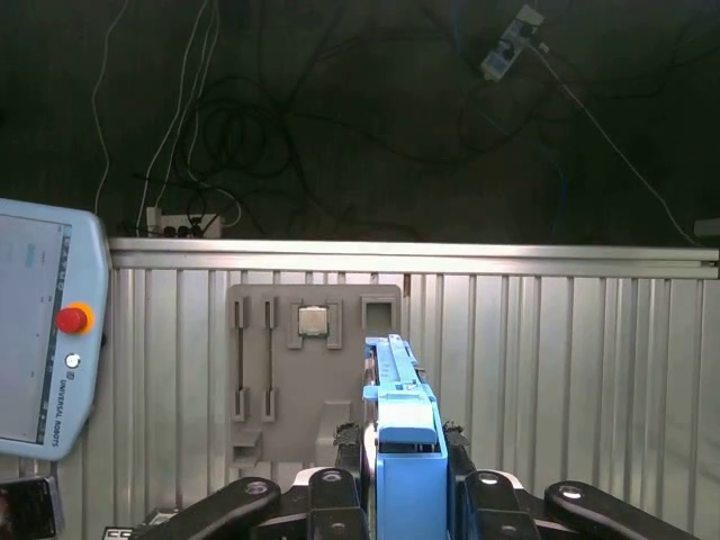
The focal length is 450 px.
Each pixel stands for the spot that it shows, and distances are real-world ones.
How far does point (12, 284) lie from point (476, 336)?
21.81 inches

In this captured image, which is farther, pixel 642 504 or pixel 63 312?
pixel 642 504

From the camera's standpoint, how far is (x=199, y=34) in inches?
53.98

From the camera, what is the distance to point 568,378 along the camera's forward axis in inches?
21.45

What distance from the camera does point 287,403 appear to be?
0.54 metres

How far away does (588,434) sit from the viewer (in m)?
0.55

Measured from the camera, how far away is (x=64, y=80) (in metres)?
1.40

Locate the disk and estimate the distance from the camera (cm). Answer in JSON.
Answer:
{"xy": [407, 464], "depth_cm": 13.2}

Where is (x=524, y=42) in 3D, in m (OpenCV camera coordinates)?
(0.500, -0.708, 1.336)

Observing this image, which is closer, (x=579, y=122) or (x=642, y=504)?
(x=642, y=504)

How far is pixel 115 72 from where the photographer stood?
54.66 inches

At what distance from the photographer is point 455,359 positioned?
0.55 meters

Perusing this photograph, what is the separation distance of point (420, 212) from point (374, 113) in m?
0.33

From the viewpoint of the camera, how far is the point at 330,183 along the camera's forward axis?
1.37 m

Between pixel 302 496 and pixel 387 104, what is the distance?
137.5 centimetres

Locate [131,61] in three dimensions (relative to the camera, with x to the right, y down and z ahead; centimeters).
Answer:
(-72.0, -67.4, 138.5)

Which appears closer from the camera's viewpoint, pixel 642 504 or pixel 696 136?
pixel 642 504

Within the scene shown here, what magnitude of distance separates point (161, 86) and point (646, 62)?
4.909 feet

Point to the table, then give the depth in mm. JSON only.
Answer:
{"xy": [561, 338], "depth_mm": 544}
